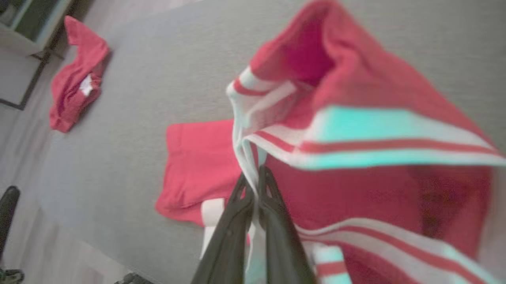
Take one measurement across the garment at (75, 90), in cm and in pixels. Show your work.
Physical size ≈ 22.8 cm
Opposite edges: (67, 131), (88, 28)
Size in pixels = √((88 - 67)² + (131 - 28)²) = 105 px
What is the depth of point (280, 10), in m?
0.266
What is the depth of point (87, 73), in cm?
38.9
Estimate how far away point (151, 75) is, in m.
0.334
